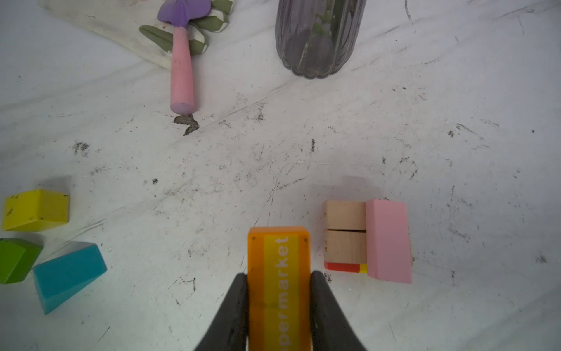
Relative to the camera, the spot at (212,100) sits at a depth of 10 inches.
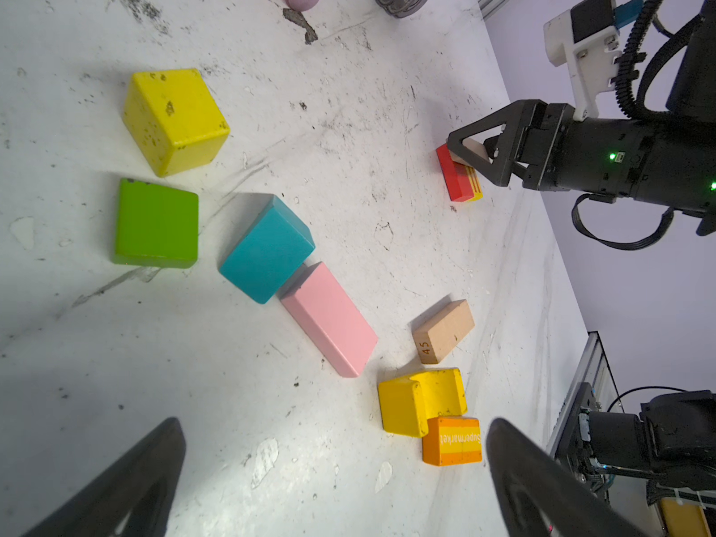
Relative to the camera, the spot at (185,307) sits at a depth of 5 inches.
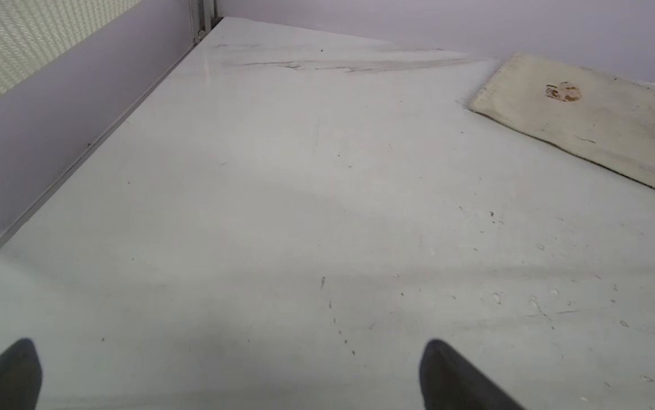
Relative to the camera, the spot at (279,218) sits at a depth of 10 inches.
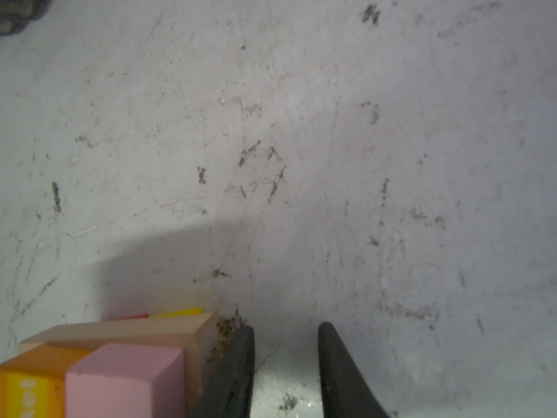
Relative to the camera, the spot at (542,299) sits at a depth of 3 inches.
